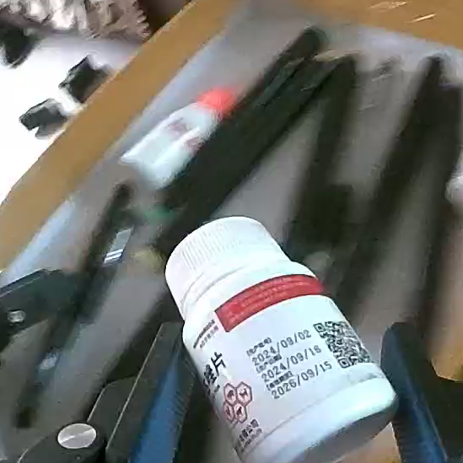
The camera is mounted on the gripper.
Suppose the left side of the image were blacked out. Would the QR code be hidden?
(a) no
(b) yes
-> (a) no
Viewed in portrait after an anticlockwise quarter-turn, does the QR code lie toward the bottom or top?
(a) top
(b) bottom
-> (a) top
